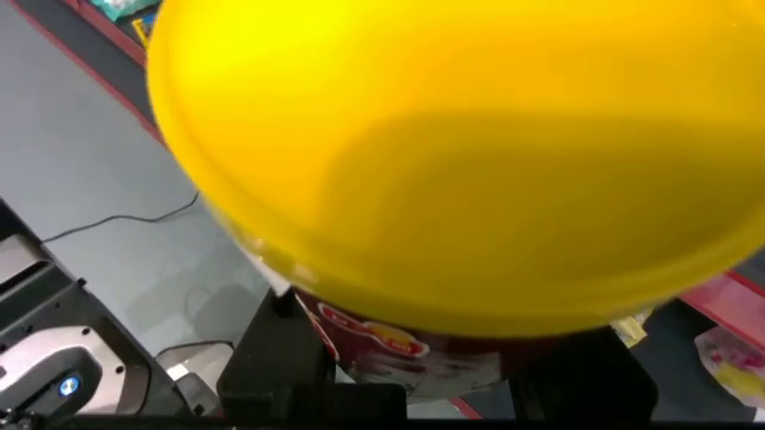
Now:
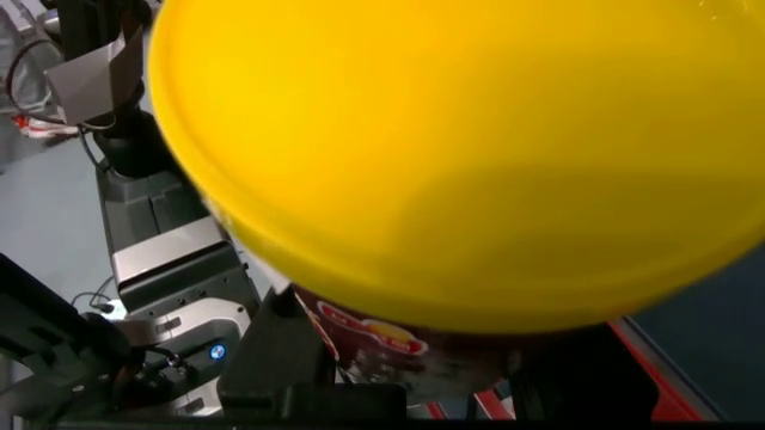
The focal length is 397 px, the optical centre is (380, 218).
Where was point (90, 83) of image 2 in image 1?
out of view
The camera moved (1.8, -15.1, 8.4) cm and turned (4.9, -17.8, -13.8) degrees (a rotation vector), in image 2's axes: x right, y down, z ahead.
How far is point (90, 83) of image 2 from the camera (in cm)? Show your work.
In image 1: out of view, so can't triangulate
Estimated depth: about 47.7 cm
